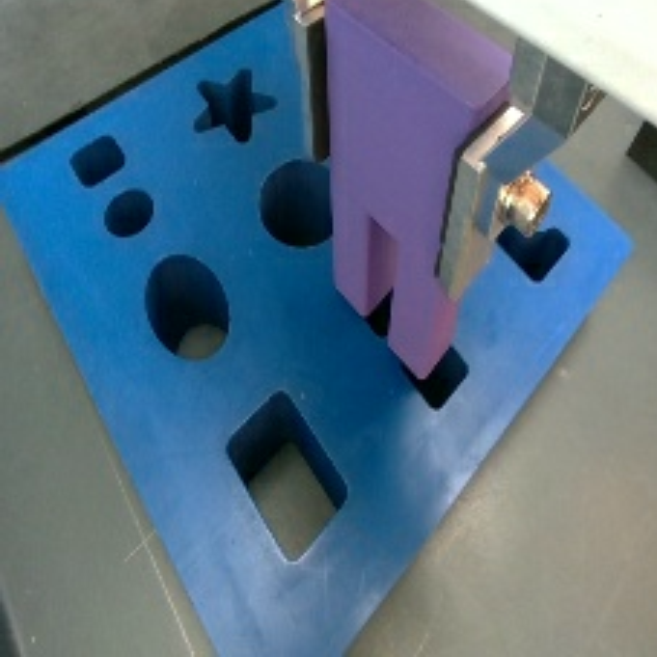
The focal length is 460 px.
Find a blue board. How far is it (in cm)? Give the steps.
Pixel: (111, 215)
Edge pixels: (30, 154), (472, 471)
Apparent span = sqrt((472 - 30)^2 + (471 - 154)^2) = 544 px
True span ≈ 23.9 cm
Distance = focal length * true span / apparent span = 460 * 23.9 / 544 = 20.2 cm
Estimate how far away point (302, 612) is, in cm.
15.3
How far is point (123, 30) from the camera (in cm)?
30.8
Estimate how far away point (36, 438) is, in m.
0.22
